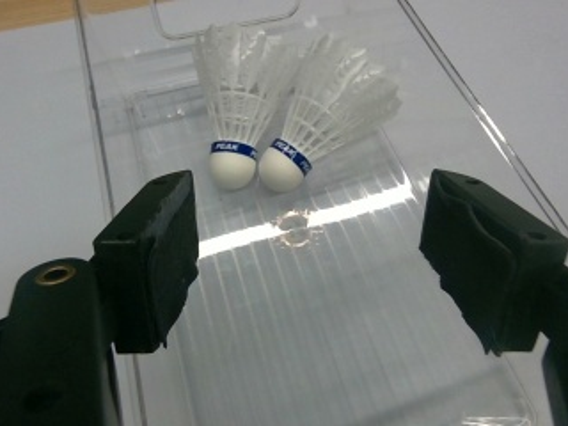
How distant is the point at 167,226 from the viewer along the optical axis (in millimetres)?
85

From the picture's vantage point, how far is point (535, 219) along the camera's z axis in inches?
3.14

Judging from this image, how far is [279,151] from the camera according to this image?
0.202m

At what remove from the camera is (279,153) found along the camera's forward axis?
0.202m

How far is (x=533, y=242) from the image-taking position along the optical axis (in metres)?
0.072

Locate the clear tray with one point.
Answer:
(334, 354)

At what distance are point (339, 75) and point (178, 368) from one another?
6.41 inches

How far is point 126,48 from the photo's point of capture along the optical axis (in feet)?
0.905

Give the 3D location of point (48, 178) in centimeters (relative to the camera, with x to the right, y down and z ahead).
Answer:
(-13.9, -2.0, 22.6)

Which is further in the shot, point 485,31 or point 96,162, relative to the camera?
point 485,31

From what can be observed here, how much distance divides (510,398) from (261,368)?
11.8 centimetres

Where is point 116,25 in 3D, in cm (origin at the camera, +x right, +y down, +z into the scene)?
(-12.6, -14.0, 28.7)

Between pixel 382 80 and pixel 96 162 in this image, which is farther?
pixel 96 162

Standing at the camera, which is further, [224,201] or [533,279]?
[224,201]

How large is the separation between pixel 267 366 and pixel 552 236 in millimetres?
141

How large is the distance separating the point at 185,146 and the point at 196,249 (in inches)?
5.85

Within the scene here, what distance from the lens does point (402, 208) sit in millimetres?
223

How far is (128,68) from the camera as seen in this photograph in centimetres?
26.7
